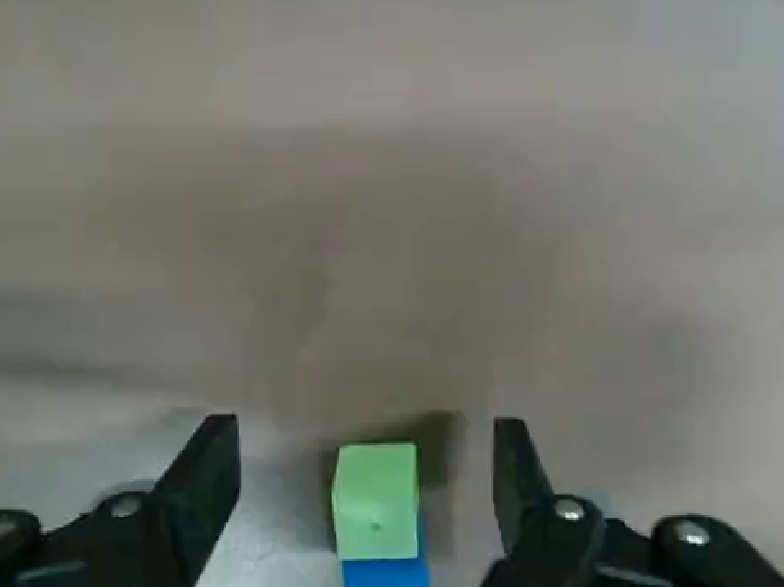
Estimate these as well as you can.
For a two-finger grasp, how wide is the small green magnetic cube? 0.8 in
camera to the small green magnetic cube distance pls 5.8 in
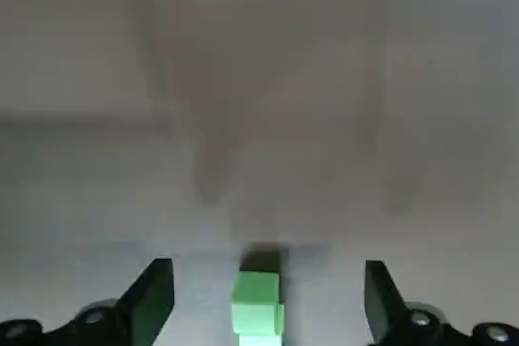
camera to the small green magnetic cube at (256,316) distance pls 6.3 in
